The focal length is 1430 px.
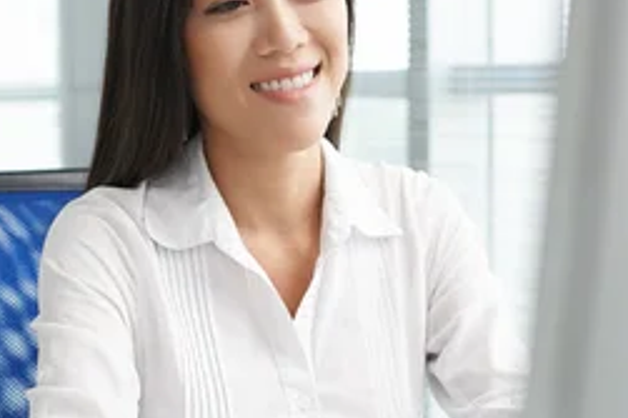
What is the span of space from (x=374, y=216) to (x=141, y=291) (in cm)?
27

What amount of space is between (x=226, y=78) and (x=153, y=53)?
3.2 inches

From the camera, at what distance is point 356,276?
1473 millimetres

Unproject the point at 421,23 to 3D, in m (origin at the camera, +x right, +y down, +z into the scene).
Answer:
(0.23, -0.40, 3.17)

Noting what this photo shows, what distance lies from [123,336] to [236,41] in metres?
0.33

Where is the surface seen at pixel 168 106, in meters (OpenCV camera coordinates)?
(-0.15, -0.11, 1.52)

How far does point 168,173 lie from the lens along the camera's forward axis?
5.04 ft

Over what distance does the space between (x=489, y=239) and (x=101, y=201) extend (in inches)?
67.2

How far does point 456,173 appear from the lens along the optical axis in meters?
3.09

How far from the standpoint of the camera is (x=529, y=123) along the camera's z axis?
2.92 meters

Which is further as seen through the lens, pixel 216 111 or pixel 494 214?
pixel 494 214

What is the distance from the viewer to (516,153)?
2968 millimetres

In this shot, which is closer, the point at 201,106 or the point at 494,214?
the point at 201,106

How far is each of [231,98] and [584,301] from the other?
1255mm

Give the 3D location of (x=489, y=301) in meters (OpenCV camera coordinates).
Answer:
(0.18, 0.10, 1.51)

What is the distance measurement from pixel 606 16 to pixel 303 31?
1267 mm

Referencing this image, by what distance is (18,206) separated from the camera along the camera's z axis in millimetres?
1604

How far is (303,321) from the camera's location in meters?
1.43

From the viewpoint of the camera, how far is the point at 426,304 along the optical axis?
152 cm

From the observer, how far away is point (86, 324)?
1.32 metres
